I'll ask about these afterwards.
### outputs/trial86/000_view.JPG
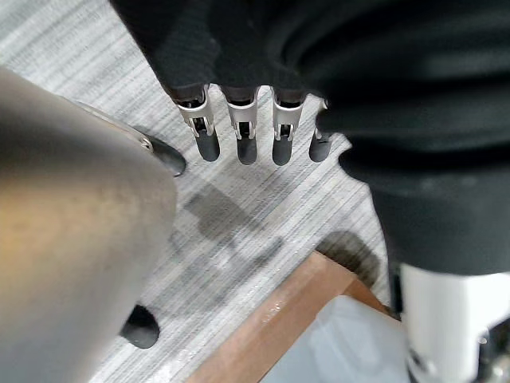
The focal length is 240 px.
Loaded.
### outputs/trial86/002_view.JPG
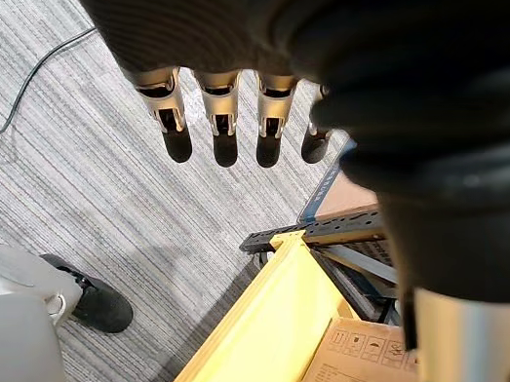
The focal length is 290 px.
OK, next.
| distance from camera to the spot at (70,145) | 0.54 meters |
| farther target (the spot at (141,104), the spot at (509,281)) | the spot at (141,104) |
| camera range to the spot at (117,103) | 0.60 meters |
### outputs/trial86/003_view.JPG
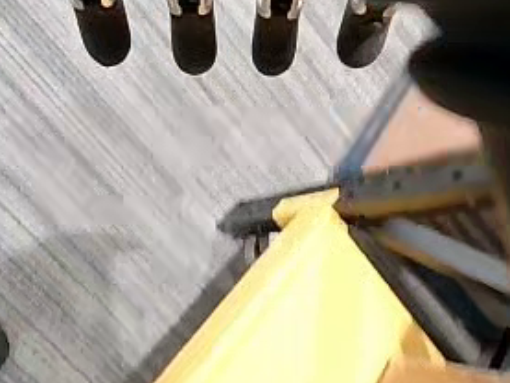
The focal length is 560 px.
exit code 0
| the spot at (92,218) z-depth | 0.61 meters |
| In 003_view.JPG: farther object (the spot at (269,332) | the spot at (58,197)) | the spot at (58,197) |
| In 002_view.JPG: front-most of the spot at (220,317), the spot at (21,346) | the spot at (21,346) |
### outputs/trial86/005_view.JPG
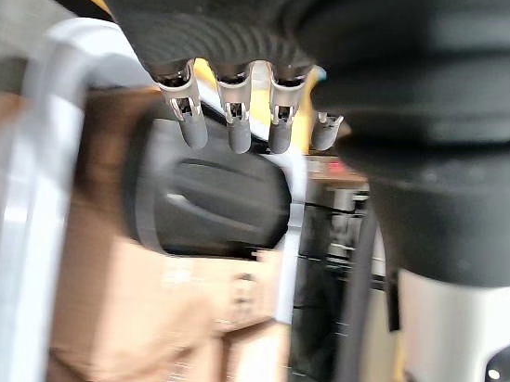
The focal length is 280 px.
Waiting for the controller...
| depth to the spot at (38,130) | 0.18 meters |
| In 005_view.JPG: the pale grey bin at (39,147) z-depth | 0.18 meters |
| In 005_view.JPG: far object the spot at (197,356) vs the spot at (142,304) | the spot at (197,356) |
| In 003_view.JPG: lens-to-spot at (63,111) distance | 0.60 meters |
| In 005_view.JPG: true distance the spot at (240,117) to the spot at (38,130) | 0.13 meters |
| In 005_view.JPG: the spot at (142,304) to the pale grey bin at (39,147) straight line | 0.14 meters |
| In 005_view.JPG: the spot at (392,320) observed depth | 0.07 meters |
